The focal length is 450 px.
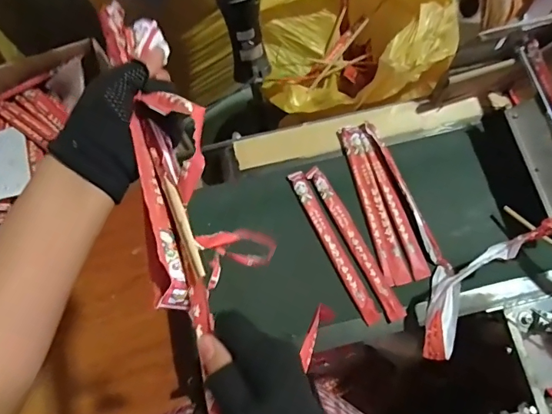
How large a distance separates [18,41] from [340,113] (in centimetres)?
86.6

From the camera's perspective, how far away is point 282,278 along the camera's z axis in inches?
33.43

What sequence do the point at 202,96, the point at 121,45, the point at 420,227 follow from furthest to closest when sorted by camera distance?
the point at 202,96
the point at 420,227
the point at 121,45

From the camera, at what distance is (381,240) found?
0.793 m

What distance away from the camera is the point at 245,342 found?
31.4 cm

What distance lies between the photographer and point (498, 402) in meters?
1.054

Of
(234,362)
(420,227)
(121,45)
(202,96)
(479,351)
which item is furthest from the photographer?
(202,96)

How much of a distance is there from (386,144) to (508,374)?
65.1 centimetres

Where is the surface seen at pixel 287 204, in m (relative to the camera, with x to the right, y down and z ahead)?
(0.023, -0.004, 0.844)

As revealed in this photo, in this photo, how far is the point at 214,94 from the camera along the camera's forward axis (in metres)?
1.429

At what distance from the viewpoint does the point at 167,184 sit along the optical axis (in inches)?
13.98

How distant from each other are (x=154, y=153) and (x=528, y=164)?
2.167 feet

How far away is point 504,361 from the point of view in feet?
3.484

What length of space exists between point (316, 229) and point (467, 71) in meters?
0.394

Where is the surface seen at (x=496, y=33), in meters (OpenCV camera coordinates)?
(0.364, -0.287, 0.730)

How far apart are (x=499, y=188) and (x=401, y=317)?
0.294m

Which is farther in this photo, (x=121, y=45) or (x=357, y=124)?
(x=357, y=124)

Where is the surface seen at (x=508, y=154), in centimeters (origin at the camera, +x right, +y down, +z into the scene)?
(41.3, -9.3, 78.5)

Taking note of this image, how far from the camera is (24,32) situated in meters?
1.192

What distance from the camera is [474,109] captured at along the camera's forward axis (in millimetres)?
852

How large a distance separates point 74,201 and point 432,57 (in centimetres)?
70.6

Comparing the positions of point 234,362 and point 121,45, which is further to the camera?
point 121,45

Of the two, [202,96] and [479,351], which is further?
[202,96]
